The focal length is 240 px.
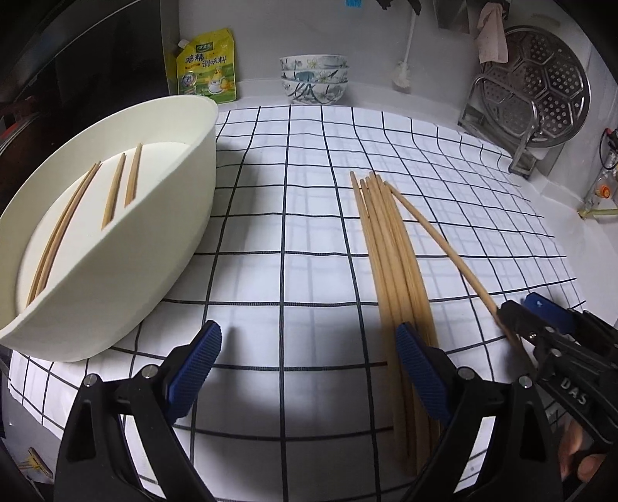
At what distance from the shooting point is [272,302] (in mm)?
141

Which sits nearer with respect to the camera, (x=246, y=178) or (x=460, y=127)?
(x=246, y=178)

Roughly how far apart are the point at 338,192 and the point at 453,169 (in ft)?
0.66

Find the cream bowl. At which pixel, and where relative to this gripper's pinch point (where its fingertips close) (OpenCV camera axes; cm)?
[185, 216], offset (-6.7, -5.8, -1.4)

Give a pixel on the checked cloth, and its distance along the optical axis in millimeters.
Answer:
[294,232], 177 millimeters

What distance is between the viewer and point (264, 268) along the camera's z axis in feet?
0.51

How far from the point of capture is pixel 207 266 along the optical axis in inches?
6.05

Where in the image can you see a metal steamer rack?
(537, 89)

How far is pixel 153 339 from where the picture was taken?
0.387 ft

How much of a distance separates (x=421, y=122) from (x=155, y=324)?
1.378 feet

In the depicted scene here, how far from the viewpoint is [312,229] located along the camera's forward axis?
179mm

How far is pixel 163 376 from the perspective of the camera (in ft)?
0.21

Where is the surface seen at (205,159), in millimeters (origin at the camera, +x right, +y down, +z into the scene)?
(-60, -58, 120)

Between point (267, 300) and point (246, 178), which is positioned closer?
point (267, 300)

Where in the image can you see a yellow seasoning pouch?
(205,66)

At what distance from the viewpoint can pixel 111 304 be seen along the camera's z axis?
3.25 inches

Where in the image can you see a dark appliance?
[77,77]

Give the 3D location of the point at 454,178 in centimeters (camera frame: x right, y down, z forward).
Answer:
(19.4, -10.7, 25.7)

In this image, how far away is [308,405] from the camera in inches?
4.16

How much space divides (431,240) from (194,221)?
0.18 m

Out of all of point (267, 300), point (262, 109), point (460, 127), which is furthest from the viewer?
point (460, 127)

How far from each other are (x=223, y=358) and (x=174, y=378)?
5.4 centimetres
